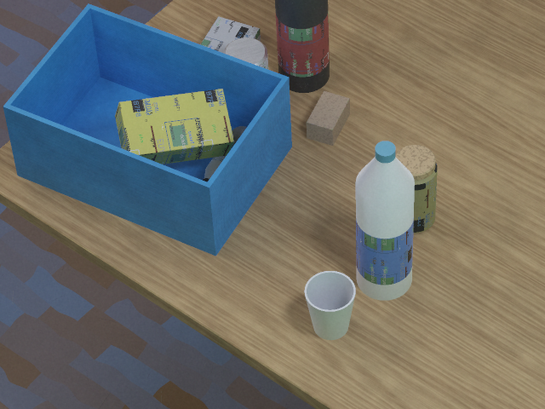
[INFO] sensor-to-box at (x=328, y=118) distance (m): 3.33
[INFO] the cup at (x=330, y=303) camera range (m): 3.11
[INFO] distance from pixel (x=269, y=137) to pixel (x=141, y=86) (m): 0.30
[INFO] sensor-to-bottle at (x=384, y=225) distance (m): 3.00
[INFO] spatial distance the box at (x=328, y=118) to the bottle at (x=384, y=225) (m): 0.39
